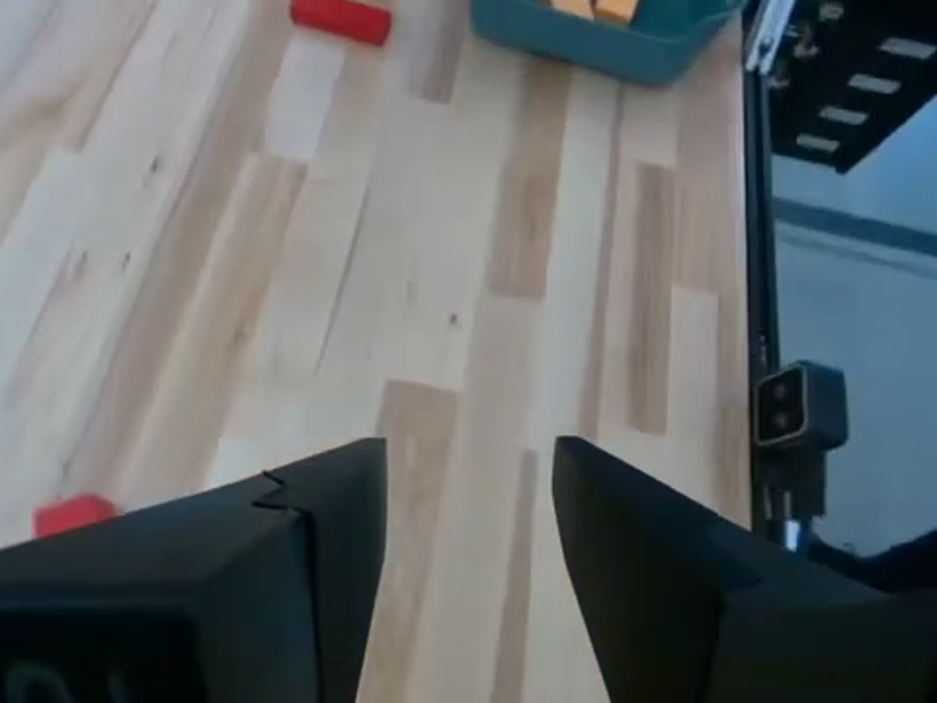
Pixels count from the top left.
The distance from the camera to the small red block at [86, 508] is 32.8 cm.
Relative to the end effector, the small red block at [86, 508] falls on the left.
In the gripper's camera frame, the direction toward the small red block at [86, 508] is down.
